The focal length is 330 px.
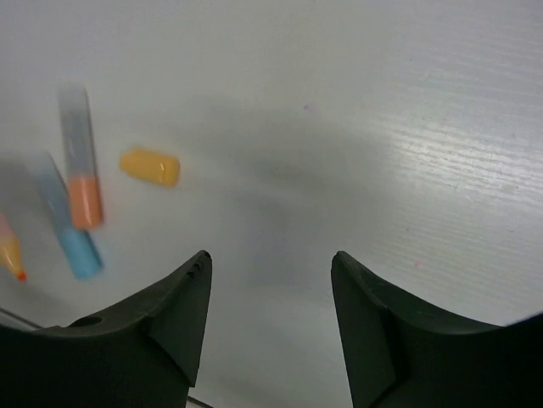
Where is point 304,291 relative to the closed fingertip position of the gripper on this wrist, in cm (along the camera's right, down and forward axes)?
(2.3, 4.0, 10.0)

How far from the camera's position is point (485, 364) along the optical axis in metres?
0.046

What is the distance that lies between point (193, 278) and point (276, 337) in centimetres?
17.1

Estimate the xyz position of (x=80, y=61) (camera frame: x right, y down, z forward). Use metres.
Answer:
(-0.161, -0.119, 0.272)

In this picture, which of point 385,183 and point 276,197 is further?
point 276,197

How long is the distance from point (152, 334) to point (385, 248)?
186mm

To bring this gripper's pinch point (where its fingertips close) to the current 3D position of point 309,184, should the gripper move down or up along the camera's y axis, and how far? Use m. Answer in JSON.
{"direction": "up", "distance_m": 0.039}

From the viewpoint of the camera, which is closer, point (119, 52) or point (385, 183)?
point (385, 183)

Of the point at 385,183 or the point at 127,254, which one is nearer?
the point at 385,183

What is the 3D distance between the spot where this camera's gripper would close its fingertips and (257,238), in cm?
10.5

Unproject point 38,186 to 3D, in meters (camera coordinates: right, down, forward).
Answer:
(-0.216, -0.018, 0.301)

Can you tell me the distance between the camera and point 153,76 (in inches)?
10.11

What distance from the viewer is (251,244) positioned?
0.255 m

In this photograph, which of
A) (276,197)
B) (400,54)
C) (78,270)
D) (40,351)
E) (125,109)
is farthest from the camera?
(78,270)

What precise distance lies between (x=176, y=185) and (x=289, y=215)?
9.4cm

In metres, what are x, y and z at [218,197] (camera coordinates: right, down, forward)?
(-0.044, -0.007, 0.256)

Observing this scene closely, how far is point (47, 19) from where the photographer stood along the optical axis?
274 millimetres

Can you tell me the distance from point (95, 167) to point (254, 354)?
0.670 feet

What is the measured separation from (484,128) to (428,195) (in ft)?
0.169

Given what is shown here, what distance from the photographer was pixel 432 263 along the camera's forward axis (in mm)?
223

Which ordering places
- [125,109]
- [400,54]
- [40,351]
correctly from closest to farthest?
[40,351]
[400,54]
[125,109]

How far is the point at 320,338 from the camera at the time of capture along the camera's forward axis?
251 millimetres

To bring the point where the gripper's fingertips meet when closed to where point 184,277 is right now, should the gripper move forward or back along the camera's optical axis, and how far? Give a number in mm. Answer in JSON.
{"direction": "back", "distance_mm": 41}

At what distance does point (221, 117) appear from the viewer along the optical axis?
24.7 centimetres

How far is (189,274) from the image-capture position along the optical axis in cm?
11.1

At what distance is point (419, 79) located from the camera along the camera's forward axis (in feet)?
0.687

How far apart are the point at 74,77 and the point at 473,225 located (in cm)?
32.4
